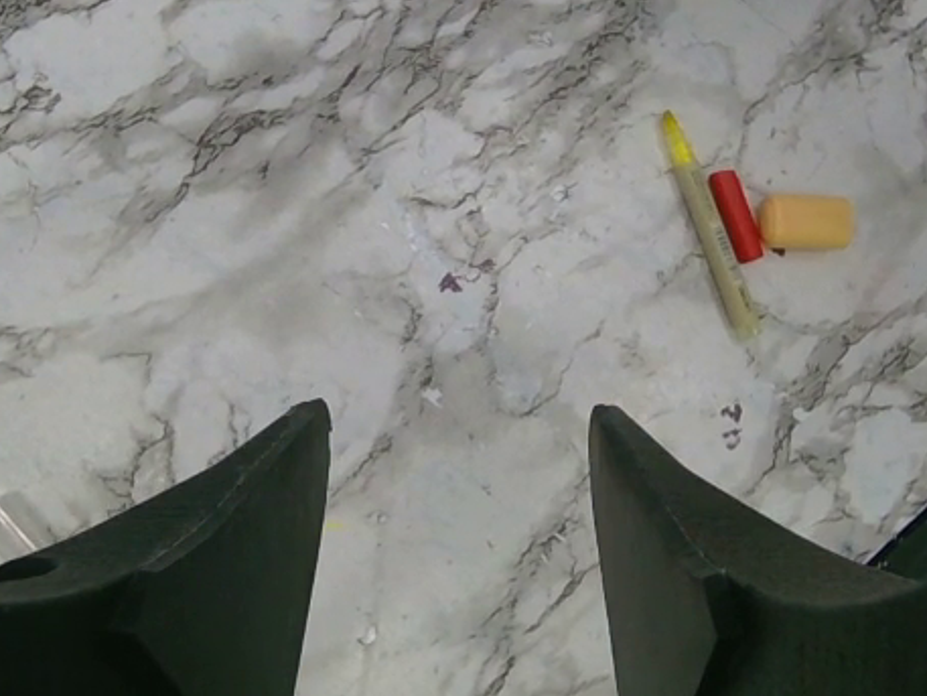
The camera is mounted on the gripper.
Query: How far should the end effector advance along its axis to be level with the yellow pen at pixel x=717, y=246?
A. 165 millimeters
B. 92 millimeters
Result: A
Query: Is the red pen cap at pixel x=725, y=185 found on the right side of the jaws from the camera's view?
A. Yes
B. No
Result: A
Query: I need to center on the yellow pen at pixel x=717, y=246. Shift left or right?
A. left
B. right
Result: B
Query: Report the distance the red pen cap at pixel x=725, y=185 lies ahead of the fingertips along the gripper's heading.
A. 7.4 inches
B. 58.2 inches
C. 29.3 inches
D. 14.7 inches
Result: A
